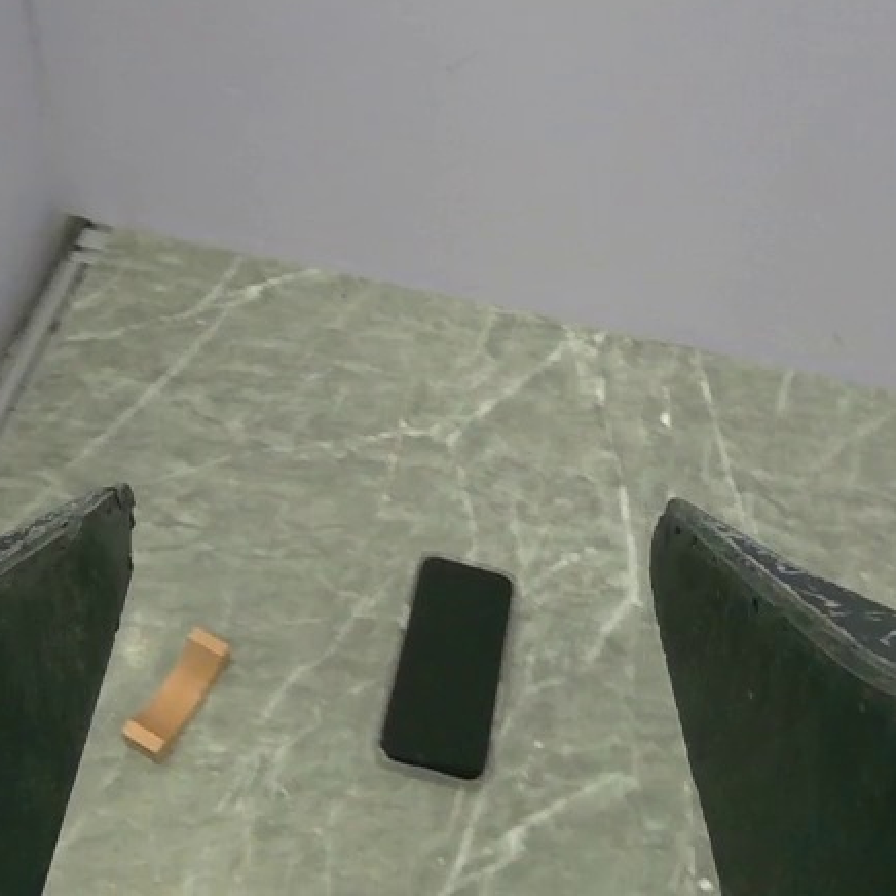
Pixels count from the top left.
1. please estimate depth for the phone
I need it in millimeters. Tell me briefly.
618 millimeters, roughly.
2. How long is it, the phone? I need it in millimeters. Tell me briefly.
It measures roughly 139 millimeters.
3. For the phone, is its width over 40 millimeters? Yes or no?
Yes.
